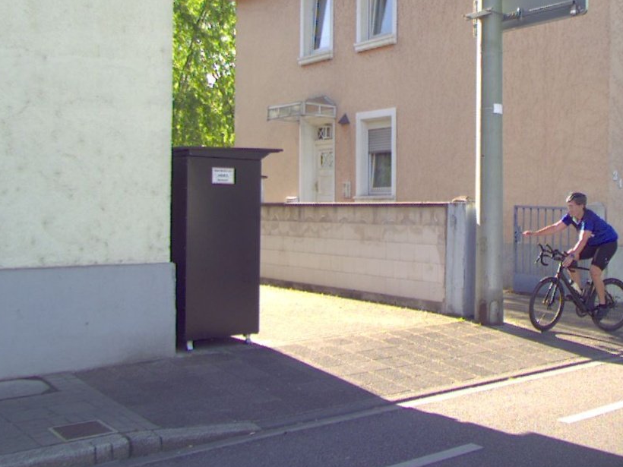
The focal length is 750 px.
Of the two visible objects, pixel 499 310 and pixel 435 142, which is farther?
pixel 435 142

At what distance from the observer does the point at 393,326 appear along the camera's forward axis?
29.2 feet

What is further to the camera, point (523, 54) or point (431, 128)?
point (431, 128)

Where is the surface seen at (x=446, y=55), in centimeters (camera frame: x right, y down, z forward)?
(266, -336, 1462)

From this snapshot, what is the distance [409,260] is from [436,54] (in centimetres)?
575

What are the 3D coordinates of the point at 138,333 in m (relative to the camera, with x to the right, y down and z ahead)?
(-1.58, 0.88, 7.09)

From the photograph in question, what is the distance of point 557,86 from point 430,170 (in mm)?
3277

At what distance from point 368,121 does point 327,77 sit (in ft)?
5.69

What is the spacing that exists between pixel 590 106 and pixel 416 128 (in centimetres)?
405

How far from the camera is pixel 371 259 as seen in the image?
11.3 m

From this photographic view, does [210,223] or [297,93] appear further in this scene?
[297,93]

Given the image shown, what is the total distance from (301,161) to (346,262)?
7.20m

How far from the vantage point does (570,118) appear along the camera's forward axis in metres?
12.4

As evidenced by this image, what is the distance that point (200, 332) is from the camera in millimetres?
7585

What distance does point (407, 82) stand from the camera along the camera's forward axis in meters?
15.5

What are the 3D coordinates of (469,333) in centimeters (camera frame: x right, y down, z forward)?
(184, 112, 868)

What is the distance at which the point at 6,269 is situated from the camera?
642 cm

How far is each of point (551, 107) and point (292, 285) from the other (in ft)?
17.5

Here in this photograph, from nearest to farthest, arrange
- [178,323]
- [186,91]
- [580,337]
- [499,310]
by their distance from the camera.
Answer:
1. [178,323]
2. [580,337]
3. [499,310]
4. [186,91]

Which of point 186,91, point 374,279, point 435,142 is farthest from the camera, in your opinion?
point 186,91

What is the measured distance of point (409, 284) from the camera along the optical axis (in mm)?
10657

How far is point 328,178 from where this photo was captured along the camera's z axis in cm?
1837

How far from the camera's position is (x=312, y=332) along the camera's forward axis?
8.48m
